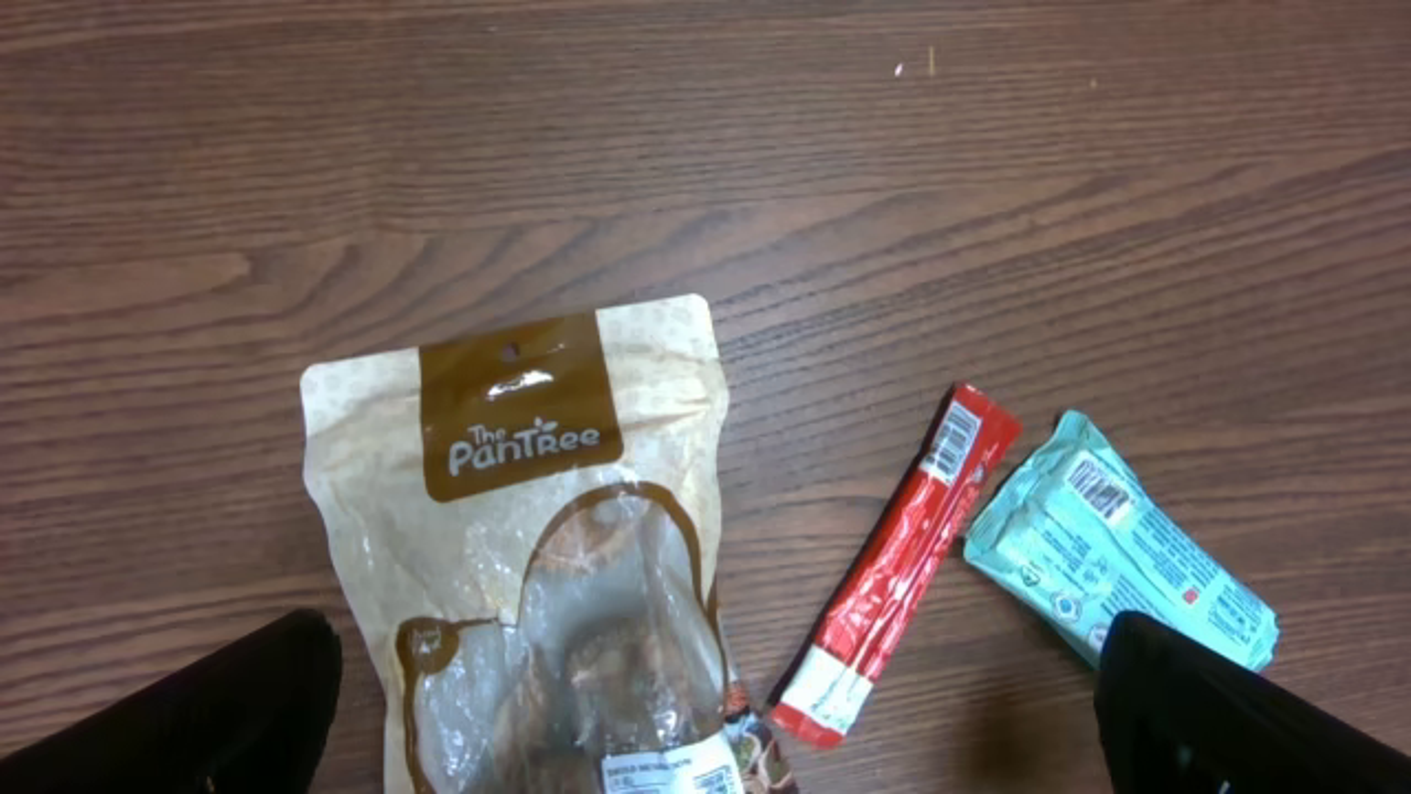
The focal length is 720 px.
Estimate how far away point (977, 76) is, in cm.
32.3
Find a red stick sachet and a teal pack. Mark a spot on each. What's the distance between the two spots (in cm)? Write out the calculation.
Red stick sachet: at (869, 614), depth ≈ 28.6 cm
Teal pack: at (1074, 541), depth ≈ 29.1 cm
Offset across the image ≈ 9.0 cm
Depth offset = 29.1 − 28.6 = 0.5 cm
Distance = √(offset across the image² + depth offset²) = √(9.0² + 0.5²) = 9.0 cm
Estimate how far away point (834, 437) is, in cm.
30.0
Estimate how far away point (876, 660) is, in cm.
28.4
